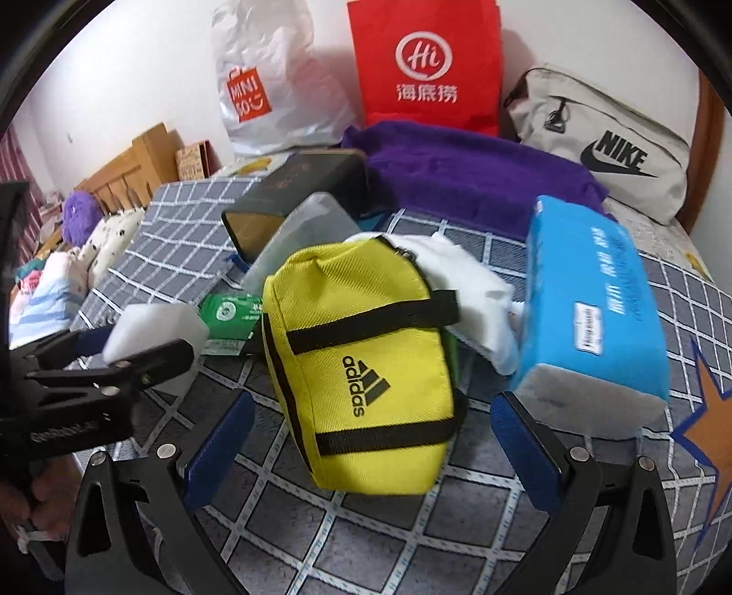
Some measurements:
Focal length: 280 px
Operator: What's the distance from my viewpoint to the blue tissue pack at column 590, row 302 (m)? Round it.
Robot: ~0.11 metres
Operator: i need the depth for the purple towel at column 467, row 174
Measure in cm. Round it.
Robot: ~30 centimetres
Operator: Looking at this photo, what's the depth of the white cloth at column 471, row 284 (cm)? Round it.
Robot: ~12 centimetres
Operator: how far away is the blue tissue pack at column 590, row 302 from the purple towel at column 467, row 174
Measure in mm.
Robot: ~256 millimetres
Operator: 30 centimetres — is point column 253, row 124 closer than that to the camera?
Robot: no
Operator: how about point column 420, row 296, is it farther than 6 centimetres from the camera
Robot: yes
